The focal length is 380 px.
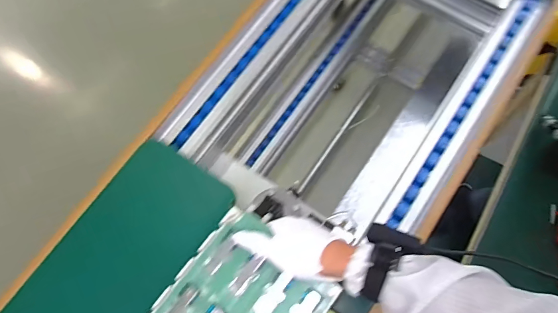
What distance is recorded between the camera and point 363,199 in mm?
1052

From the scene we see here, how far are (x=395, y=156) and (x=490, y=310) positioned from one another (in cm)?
77.2

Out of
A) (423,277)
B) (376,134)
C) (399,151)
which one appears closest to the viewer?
(423,277)

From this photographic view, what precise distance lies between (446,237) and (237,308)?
84.6cm

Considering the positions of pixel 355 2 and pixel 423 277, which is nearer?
pixel 423 277

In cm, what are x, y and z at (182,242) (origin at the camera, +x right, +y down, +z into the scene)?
(-17.0, 15.5, 69.4)

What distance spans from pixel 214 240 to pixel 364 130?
96.5cm

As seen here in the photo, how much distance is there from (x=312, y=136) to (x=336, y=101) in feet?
0.616

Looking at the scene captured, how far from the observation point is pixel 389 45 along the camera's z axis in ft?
4.053

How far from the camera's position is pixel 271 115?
1107 mm

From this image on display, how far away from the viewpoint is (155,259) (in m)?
0.690

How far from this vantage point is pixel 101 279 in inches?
26.45

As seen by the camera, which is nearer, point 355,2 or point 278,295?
point 278,295

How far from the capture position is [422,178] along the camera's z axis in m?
0.663

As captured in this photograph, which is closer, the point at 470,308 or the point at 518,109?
the point at 470,308

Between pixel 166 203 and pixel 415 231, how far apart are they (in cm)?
44.5

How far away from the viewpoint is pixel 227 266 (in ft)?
1.580

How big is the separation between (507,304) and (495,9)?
0.737m

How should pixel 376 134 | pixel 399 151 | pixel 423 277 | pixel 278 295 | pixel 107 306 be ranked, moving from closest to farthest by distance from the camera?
pixel 423 277, pixel 278 295, pixel 107 306, pixel 399 151, pixel 376 134

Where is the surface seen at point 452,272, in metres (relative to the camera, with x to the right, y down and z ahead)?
(0.188, 0.126, 0.383)

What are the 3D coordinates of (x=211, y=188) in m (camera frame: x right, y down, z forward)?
(-0.117, 0.059, 0.694)

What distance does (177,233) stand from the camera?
697 mm

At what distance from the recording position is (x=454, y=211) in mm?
1082
